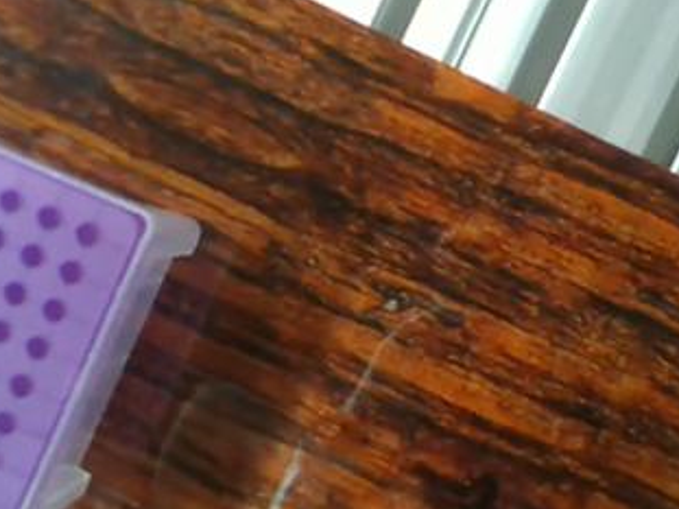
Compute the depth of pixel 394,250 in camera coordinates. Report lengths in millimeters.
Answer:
263 mm
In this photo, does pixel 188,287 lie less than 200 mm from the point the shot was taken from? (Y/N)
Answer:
N
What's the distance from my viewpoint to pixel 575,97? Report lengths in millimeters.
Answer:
258 mm
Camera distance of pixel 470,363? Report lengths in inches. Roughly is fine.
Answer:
10 in
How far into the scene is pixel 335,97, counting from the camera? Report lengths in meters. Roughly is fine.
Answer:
0.26 m
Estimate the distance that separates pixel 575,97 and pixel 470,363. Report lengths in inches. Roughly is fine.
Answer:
3 in
